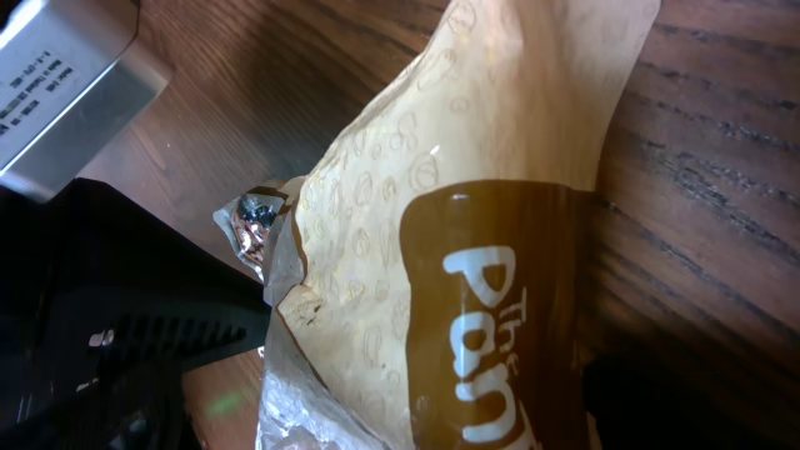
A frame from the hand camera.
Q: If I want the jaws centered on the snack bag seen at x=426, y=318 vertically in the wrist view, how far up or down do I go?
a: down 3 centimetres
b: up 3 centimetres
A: b
